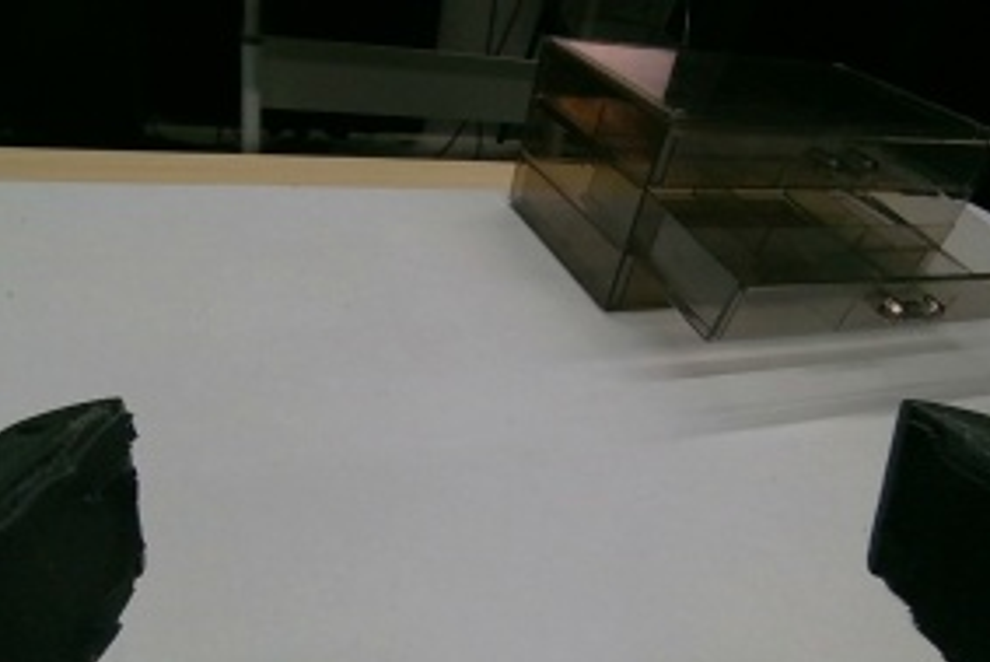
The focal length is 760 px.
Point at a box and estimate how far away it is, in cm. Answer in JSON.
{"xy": [746, 187], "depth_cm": 38.6}
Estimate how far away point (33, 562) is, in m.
0.069
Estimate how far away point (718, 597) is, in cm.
26.7
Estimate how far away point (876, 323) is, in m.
0.375
